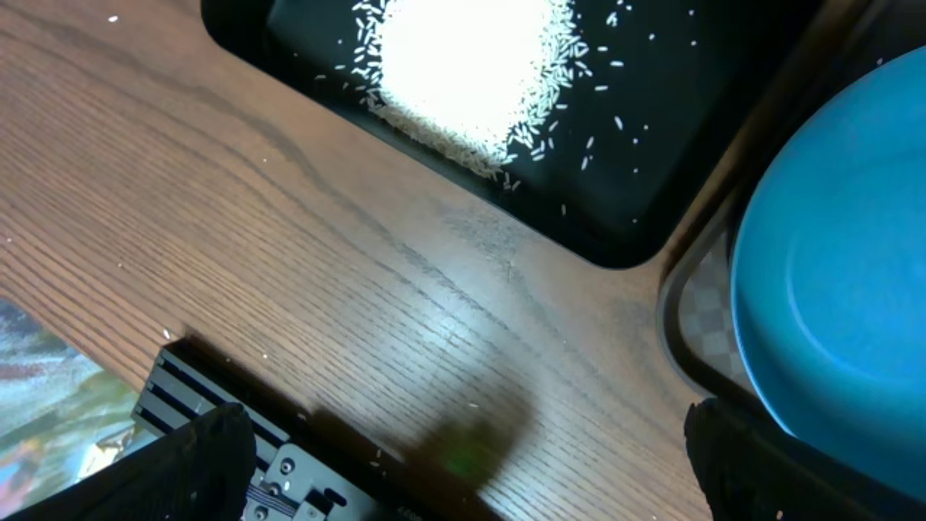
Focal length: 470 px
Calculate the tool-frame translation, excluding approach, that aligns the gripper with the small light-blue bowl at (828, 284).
18.6 centimeters right; 4.3 centimeters down.
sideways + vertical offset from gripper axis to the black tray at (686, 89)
11.4 centimeters right; 4.6 centimeters up.
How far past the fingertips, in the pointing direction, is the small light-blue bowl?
About 13.9 centimeters.
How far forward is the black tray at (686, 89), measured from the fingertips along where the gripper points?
About 18.7 centimeters.
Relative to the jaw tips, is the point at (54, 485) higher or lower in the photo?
Lower.
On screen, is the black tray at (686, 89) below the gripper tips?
No.
